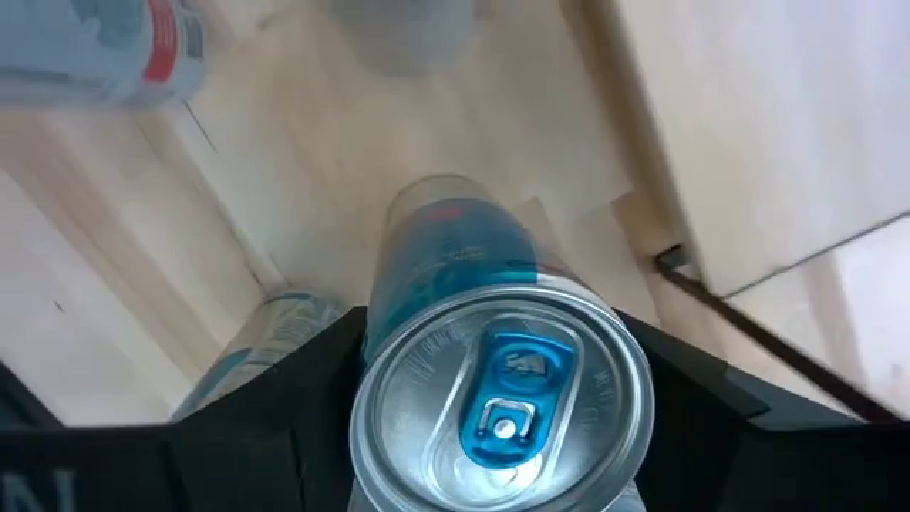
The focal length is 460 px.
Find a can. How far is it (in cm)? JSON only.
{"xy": [504, 413], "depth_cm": 7.4}
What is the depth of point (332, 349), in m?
0.08
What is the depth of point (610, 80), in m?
0.21
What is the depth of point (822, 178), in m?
0.19
